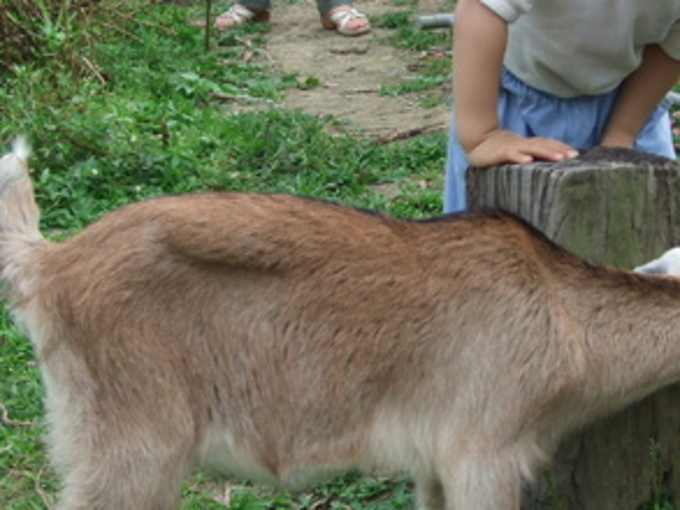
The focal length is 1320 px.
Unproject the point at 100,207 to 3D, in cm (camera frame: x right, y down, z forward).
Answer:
(-89, -18, 497)

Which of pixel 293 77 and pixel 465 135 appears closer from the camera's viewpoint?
pixel 465 135

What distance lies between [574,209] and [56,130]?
9.94ft

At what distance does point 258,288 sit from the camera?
247cm

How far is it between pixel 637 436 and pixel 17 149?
1421 millimetres

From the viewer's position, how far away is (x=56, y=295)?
2465 millimetres

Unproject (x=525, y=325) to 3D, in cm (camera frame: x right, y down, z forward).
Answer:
(35, 13, 246)

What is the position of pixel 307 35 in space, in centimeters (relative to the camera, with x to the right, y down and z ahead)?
(-18, -124, 743)

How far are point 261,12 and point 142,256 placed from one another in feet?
17.6

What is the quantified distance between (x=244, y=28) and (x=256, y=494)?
447 cm

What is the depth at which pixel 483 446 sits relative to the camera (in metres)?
2.43

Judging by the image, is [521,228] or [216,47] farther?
[216,47]

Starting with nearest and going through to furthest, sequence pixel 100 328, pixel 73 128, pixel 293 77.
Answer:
1. pixel 100 328
2. pixel 73 128
3. pixel 293 77

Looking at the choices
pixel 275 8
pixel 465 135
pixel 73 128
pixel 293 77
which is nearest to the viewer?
pixel 465 135

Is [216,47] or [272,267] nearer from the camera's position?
[272,267]

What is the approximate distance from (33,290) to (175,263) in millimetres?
298

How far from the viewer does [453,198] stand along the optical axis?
11.5ft

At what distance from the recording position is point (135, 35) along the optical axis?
6.67m

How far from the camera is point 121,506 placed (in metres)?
2.38

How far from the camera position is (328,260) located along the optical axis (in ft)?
8.20

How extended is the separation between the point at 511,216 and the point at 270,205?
480 mm

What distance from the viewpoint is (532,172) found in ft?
8.83

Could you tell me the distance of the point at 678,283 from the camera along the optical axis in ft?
8.24
